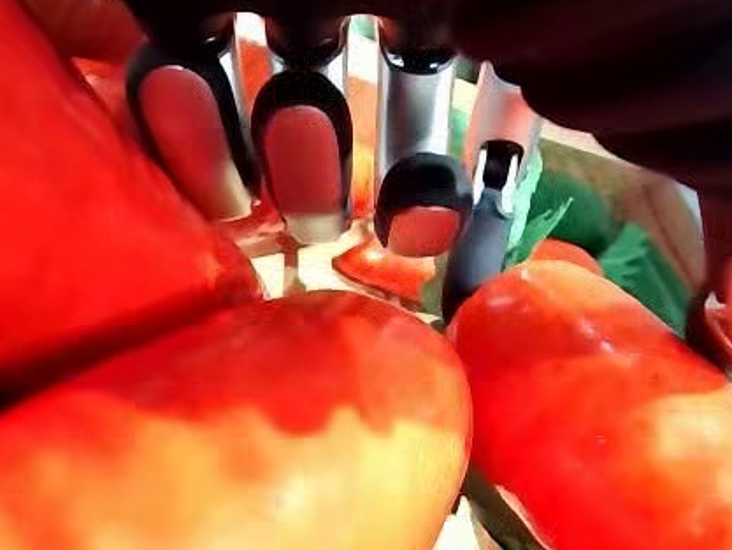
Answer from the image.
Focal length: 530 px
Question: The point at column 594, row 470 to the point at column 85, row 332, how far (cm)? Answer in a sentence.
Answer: Measured point to point, the point at column 594, row 470 and the point at column 85, row 332 are 7.8cm apart.

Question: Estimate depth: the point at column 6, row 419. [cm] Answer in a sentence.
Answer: The z-distance from the camera to the point at column 6, row 419 is 6.0cm.

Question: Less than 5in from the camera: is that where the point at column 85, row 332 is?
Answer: yes

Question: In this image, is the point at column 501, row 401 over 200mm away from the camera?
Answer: no

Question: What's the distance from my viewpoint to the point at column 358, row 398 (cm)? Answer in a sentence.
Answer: The range from the camera to the point at column 358, row 398 is 7.2cm.

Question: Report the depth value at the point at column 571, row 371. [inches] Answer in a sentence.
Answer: The distance from the camera to the point at column 571, row 371 is 3.6in.

